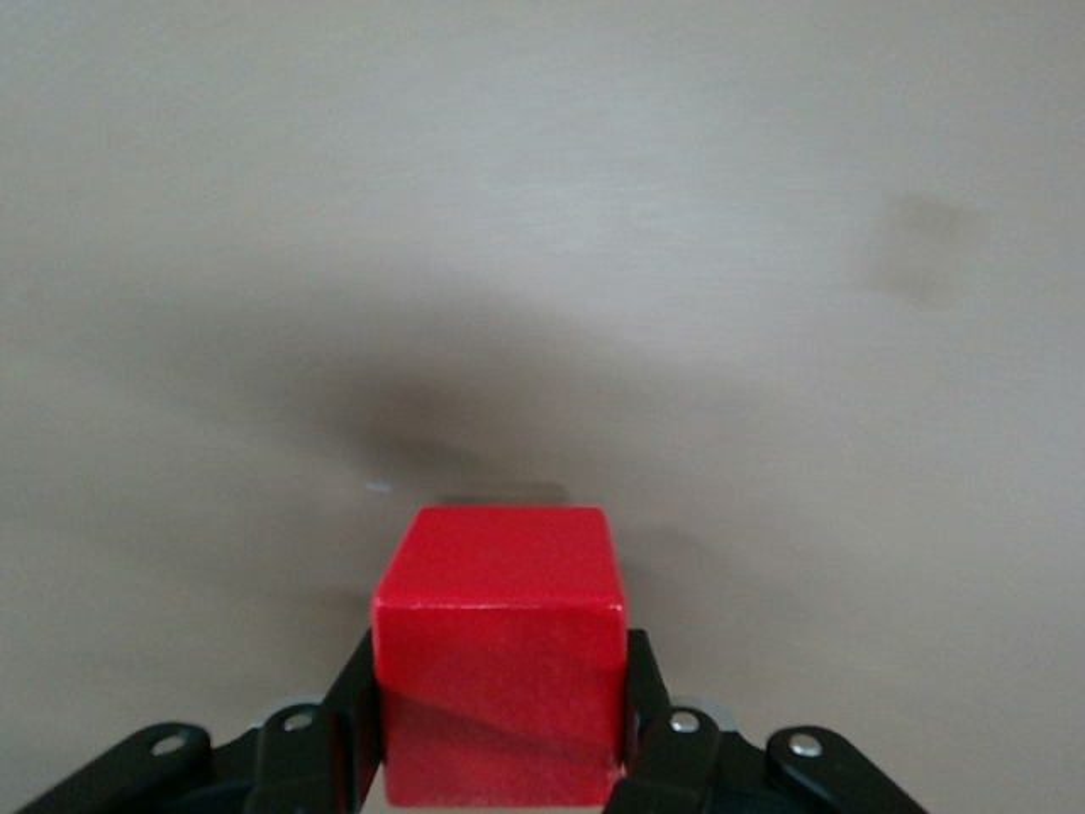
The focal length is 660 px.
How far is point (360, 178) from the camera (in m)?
0.16
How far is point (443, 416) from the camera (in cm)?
17.8
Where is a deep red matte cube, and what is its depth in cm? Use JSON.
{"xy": [499, 602], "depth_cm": 12.4}
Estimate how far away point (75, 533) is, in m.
0.18
